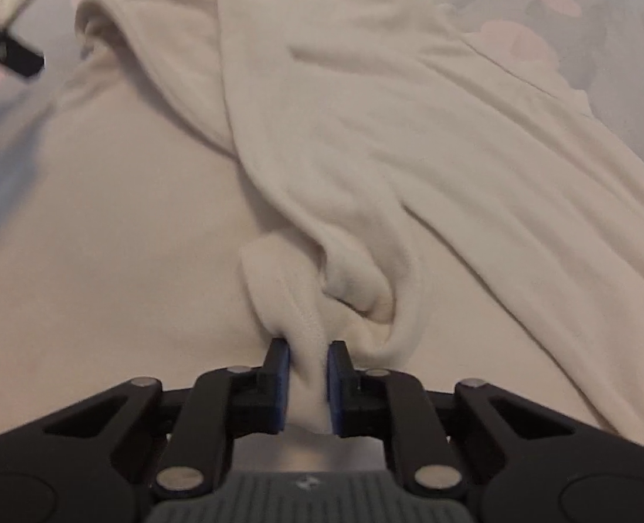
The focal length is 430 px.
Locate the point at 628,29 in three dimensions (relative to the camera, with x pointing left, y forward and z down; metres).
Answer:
(-0.377, 0.382, -0.278)

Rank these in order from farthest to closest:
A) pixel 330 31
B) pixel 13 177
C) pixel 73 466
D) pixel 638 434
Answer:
pixel 330 31 → pixel 13 177 → pixel 638 434 → pixel 73 466

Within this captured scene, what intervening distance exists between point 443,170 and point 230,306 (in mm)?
137

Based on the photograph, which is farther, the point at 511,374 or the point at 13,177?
the point at 13,177

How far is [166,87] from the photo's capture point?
23.5cm

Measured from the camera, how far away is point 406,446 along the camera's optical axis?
0.068 m

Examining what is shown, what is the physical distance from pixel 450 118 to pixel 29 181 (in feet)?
0.865

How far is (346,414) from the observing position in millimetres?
94

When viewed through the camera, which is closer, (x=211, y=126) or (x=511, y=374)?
(x=511, y=374)

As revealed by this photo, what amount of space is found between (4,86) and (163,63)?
157 millimetres

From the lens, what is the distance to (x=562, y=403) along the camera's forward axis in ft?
0.610

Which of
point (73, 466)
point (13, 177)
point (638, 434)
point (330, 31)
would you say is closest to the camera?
point (73, 466)

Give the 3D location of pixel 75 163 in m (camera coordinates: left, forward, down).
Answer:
(0.146, 0.228, -0.057)

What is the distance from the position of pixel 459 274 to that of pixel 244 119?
140mm

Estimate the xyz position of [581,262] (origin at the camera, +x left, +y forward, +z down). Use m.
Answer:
(-0.149, 0.222, 0.001)

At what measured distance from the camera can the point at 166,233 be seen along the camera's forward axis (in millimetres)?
211

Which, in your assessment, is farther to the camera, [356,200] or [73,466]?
[356,200]

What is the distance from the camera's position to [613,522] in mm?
43

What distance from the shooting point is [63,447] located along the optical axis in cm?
5.8

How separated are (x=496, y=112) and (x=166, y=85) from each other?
210 millimetres

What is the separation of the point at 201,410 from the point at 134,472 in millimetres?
19

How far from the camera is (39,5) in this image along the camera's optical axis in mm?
317

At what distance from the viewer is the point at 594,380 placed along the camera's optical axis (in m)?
0.191
